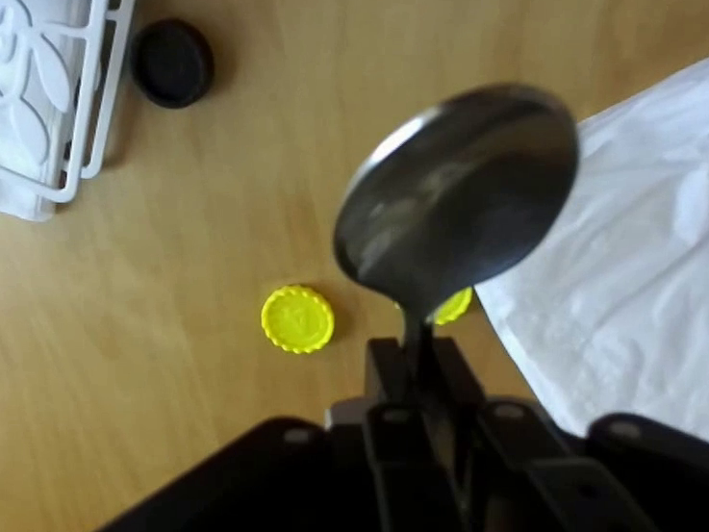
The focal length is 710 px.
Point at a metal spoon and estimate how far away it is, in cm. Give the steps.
Position in the image: (462, 184)
Opposite edges: (368, 287), (552, 97)
Apparent size = sqrt((552 - 368)^2 + (287 - 97)^2) = 264 px
Actual size ≈ 5.1 cm
Distance = focal length * actual size / apparent size = 710 * 5.1 / 264 = 13.7 cm
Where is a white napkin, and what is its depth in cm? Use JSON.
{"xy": [696, 311], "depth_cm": 26.7}
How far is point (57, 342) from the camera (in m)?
0.361
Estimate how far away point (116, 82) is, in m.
0.269
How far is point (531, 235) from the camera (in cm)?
14.5
